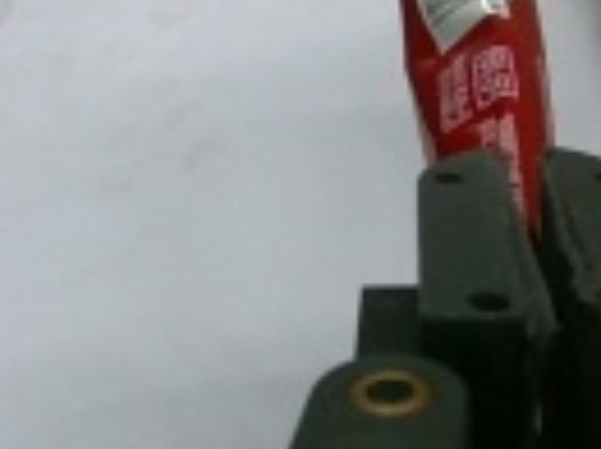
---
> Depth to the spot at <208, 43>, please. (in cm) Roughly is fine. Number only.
29
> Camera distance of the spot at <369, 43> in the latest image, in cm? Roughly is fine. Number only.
29
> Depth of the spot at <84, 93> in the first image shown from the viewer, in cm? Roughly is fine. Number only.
28
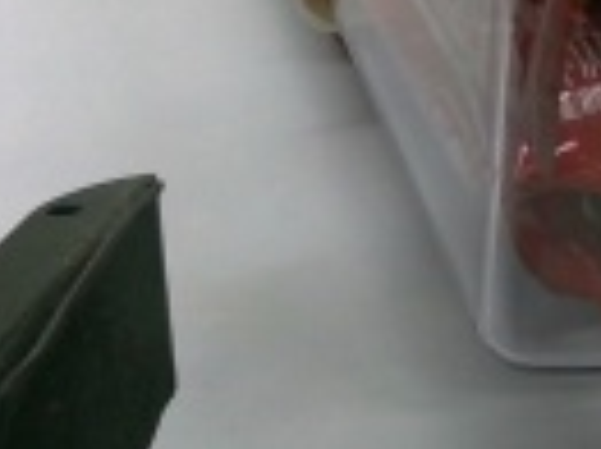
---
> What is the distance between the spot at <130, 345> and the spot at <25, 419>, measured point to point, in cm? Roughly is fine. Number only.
2
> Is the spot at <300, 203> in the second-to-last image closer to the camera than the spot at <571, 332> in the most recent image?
No.
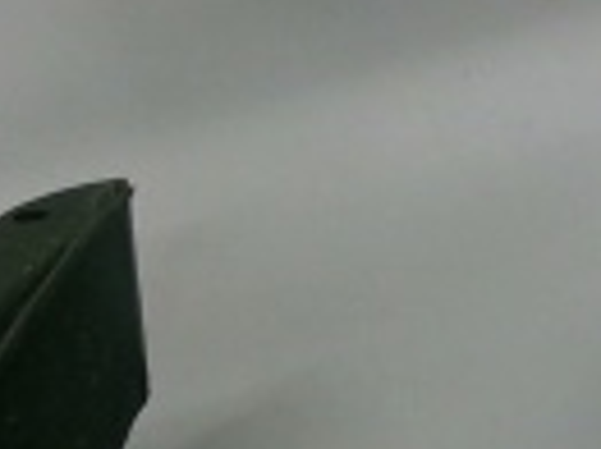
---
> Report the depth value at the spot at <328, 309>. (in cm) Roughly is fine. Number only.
12
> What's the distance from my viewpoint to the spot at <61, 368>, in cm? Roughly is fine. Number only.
8
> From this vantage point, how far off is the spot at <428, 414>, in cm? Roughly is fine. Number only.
11
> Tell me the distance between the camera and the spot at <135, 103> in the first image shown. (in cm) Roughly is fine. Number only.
28
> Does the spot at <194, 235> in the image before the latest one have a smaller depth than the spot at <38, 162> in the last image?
No.
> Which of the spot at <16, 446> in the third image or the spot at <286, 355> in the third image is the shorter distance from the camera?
spot at <16, 446> in the third image
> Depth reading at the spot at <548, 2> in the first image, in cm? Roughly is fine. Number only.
30
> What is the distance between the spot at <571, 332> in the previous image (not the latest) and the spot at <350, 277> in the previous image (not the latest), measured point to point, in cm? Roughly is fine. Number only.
5
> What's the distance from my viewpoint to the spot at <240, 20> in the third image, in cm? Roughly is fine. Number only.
16
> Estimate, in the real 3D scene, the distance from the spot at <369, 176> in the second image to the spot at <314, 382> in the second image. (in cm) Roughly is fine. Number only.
4
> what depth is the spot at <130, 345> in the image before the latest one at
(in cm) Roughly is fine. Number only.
9
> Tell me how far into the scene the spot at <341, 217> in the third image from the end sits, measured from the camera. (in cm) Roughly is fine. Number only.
24
